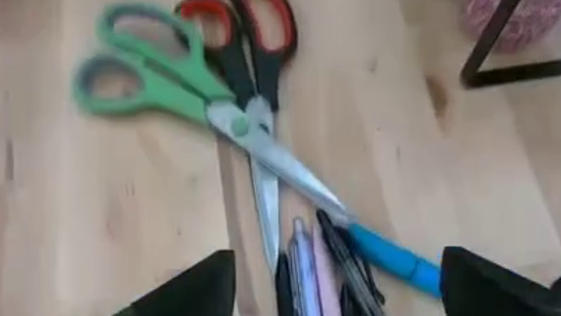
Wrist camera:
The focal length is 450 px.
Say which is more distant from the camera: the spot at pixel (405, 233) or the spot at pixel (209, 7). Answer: the spot at pixel (209, 7)
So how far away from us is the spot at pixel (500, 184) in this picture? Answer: 251 mm
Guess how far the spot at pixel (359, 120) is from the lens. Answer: 271 mm
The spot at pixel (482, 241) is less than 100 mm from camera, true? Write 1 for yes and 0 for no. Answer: 0
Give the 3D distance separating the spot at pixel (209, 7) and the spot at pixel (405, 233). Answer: 186 mm
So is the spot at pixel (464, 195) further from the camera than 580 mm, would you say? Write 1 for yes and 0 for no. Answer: 0
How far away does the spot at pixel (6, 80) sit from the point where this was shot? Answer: 288 mm
